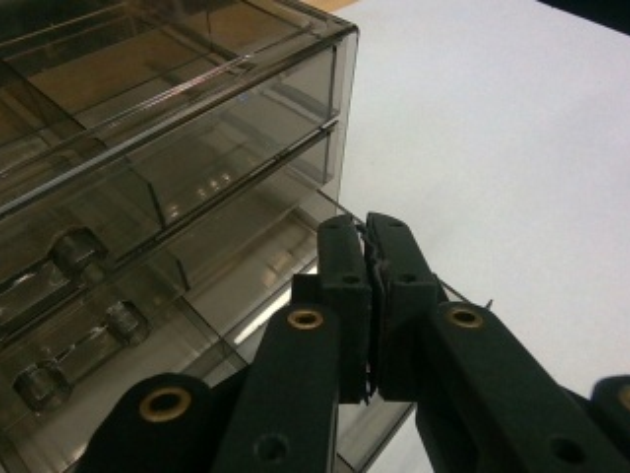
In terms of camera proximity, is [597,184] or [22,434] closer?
[22,434]

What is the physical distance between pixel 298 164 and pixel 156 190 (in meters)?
0.061

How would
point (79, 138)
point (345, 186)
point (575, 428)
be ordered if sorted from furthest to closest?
point (345, 186) → point (79, 138) → point (575, 428)

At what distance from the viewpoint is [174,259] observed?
0.436 feet

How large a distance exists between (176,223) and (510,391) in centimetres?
9.8

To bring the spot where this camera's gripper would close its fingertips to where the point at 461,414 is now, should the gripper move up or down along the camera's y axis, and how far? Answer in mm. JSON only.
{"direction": "down", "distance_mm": 18}

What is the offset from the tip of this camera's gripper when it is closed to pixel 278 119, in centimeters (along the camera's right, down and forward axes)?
(-2.2, -4.5, 2.2)

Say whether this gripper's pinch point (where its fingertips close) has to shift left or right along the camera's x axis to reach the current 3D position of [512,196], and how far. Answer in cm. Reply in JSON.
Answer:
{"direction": "right", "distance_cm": 10.2}

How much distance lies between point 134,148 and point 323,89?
0.233ft

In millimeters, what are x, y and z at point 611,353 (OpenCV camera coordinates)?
(130, 51, 185)

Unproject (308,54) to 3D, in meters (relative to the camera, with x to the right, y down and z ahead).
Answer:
(-0.002, -0.055, 0.129)

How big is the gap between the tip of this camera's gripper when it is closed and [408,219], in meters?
0.122

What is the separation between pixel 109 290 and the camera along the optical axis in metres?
0.118

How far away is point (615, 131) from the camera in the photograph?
286 mm

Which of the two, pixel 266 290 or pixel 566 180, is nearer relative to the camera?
pixel 266 290

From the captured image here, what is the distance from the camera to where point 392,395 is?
8.2cm

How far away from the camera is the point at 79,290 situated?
0.105 meters

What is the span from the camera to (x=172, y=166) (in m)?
0.111

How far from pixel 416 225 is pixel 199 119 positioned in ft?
0.472

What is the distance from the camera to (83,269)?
96 millimetres

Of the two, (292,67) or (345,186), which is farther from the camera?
(345,186)

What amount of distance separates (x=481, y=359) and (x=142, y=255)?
94mm

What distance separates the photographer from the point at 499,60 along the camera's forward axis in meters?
0.335

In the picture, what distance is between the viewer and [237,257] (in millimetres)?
201

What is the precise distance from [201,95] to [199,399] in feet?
0.257

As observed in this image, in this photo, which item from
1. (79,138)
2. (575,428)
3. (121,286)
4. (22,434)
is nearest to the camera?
(575,428)

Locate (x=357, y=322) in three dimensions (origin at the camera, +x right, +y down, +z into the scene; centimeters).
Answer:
(0.8, 1.6, 7.9)
